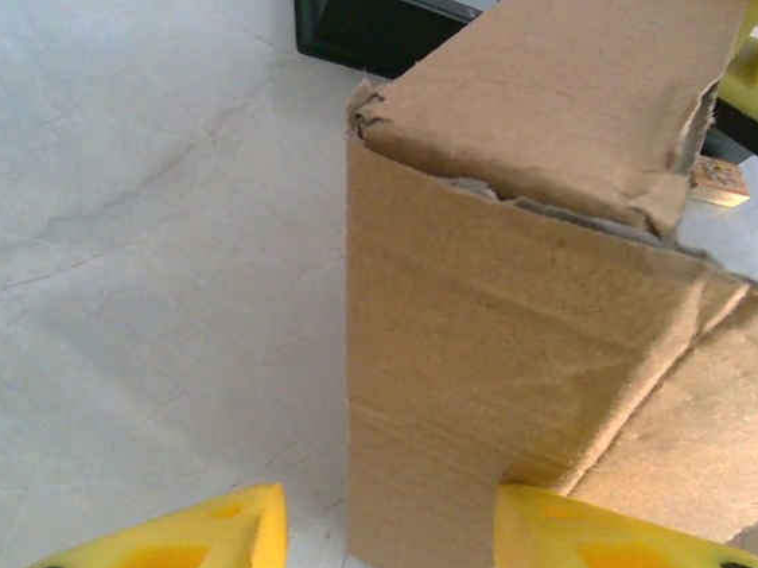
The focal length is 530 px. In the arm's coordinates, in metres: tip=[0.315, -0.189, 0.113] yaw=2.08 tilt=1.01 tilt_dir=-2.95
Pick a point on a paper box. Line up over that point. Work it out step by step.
Paper box: pixel (529, 339)
Going straight down, the gripper lands at: (261, 546)
Gap right in the picture ≈ 0.000 m
Gap up in the picture ≈ 0.016 m
Picture right, in the arm's axes = (cos(yaw), sin(yaw)) = (cos(2.08), sin(2.08)) = (-0.487, 0.873)
Picture up, in the arm's axes = (-sin(yaw), cos(yaw)) = (-0.873, -0.487)
Move = gap right * picture right + gap up * picture up = 0.000 * (-0.487, 0.873) + 0.016 * (-0.873, -0.487) = (-0.014, -0.008) m
Goal = tip + move = (0.315, -0.189) + (-0.014, -0.008) = (0.301, -0.197) m
Distance to move = sqrt((-0.014)^2 + (-0.008)^2) = 0.016 m
Lined up before the move (within 0.02 m)? 0.016 < 0.02, so yes
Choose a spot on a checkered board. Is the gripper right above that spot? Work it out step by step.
Checkered board: pixel (368, 23)
Going straight down, the gripper lands at: (261, 546)
Gap right in the picture ≈ 0.019 m
Gap up in the picture ≈ 0.224 m
Picture right, in the arm's axes = (cos(yaw), sin(yaw)) = (cos(2.08), sin(2.08)) = (-0.487, 0.873)
Picture up, in the arm's axes = (-sin(yaw), cos(yaw)) = (-0.873, -0.487)
Move = gap right * picture right + gap up * picture up = 0.019 * (-0.487, 0.873) + 0.224 * (-0.873, -0.487) = (-0.205, -0.093) m
Goal = tip + move = (0.315, -0.189) + (-0.205, -0.093) = (0.110, -0.282) m
Distance to move = sqrt((-0.205)^2 + (-0.093)^2) = 0.225 m
Lined up (within 0.02 m)? 0.225 >= 0.02, so no
